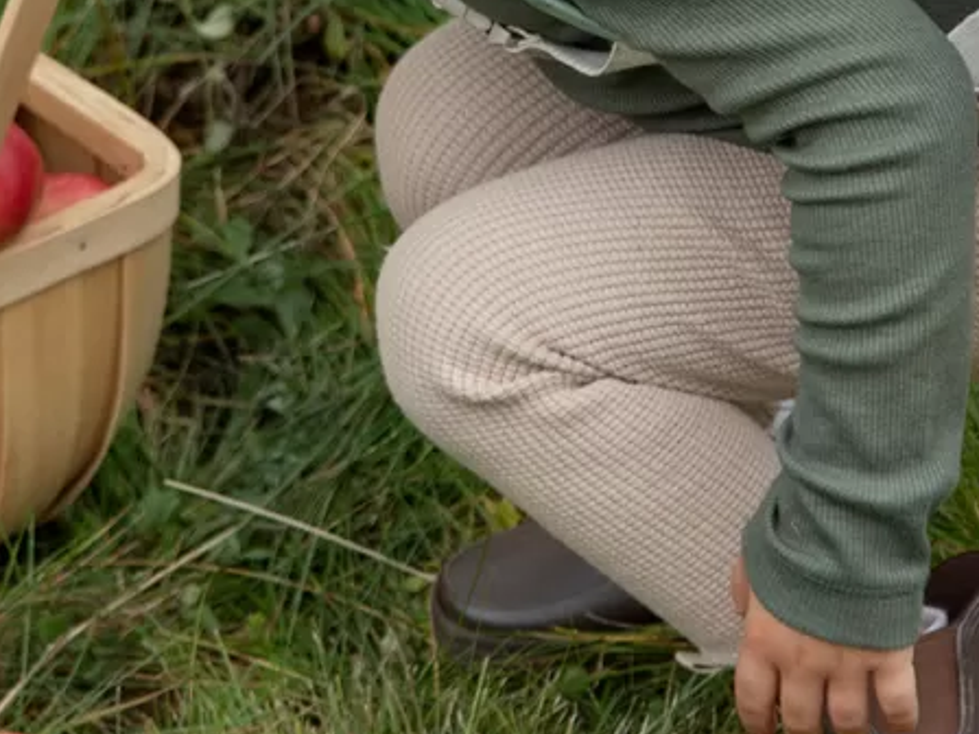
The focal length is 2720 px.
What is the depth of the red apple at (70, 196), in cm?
228.7
